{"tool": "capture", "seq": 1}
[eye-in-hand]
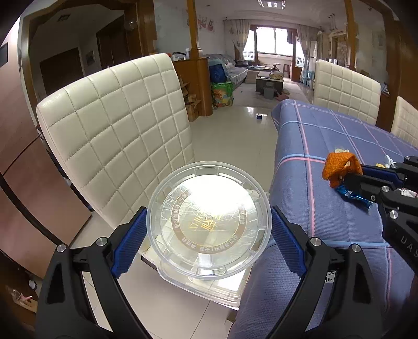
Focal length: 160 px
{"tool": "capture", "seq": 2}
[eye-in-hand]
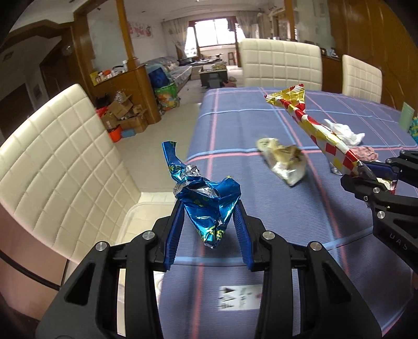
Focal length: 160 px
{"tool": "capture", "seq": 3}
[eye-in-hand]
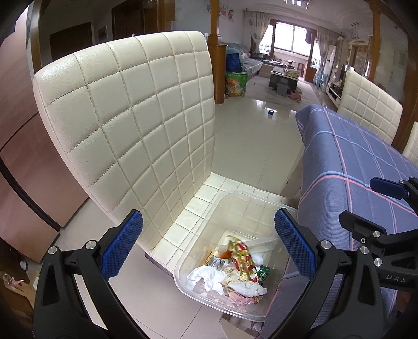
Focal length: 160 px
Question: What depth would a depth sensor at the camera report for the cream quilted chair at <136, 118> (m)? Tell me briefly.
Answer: Somewhere near 0.239 m.

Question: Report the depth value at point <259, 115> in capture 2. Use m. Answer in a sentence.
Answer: It's 0.346 m away.

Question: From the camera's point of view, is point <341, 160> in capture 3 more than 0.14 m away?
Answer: Yes.

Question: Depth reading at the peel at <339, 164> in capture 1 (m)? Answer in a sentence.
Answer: It's about 0.095 m away.

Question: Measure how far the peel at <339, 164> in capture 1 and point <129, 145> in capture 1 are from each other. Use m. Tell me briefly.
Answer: About 0.373 m apart.

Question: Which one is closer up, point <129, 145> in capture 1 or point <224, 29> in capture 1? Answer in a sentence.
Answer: Point <129, 145> in capture 1 sits closer.

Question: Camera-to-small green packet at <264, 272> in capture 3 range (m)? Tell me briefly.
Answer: Around 0.320 m.

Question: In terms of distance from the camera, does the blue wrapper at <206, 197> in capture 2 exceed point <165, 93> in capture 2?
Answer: No.

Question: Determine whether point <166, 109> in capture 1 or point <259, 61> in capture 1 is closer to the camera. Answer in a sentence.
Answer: The nearer one is point <166, 109> in capture 1.

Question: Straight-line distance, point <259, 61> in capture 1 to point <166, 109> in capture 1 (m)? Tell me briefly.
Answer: About 5.938 m.

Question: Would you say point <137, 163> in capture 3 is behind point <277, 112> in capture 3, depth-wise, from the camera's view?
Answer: No.

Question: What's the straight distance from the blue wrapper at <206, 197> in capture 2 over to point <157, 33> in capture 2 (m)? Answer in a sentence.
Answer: I'd say 5.574 m.

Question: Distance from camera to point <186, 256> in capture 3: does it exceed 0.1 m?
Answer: Yes.

